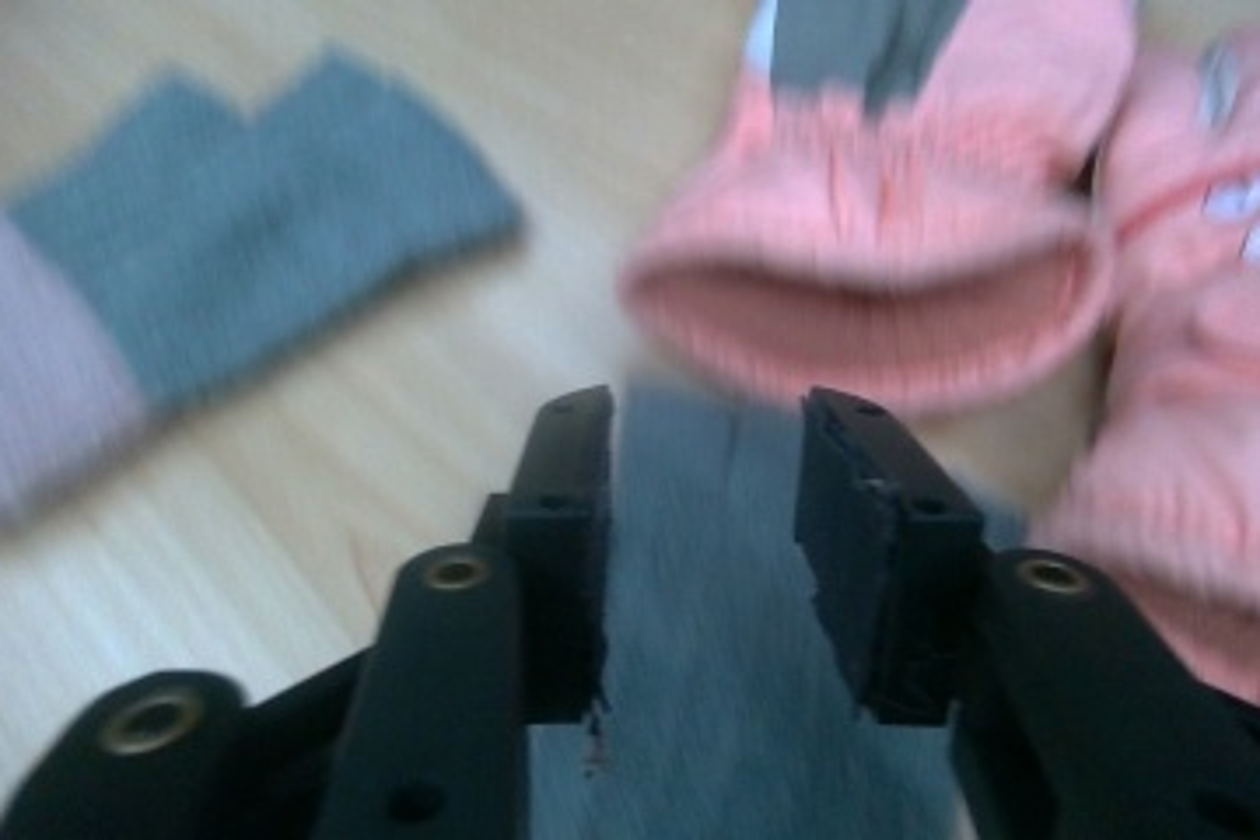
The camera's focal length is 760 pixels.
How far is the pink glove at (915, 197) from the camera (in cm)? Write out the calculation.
Actual span ~ 8.1 cm
Edge pixels: (693, 178), (1087, 213)
Apparent span = sqrt((1087 - 693)**2 + (213 - 178)**2) = 396 px
Depth = focal length * actual span / apparent span = 760 * 8.1 / 396 = 15.5 cm
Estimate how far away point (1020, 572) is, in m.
0.07
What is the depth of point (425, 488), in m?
0.17
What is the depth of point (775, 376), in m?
0.17
